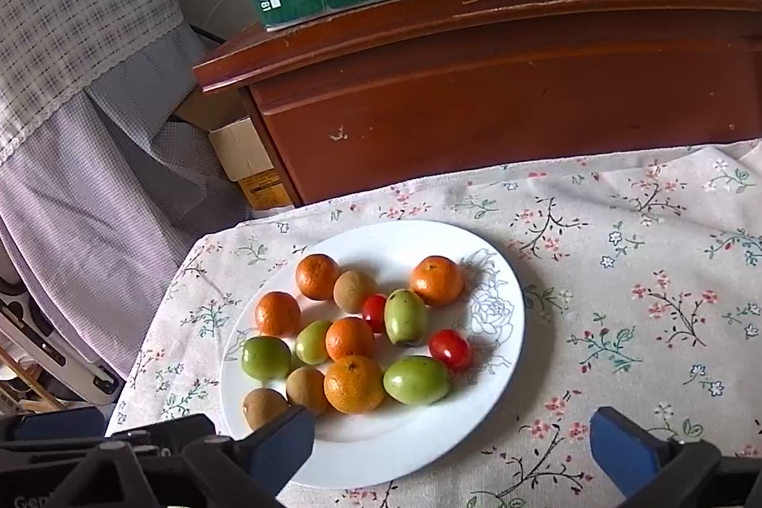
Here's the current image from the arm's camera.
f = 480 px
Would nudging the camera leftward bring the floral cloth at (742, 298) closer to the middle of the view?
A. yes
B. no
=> B.
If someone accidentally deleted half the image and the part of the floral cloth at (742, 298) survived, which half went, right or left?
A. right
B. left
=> B.
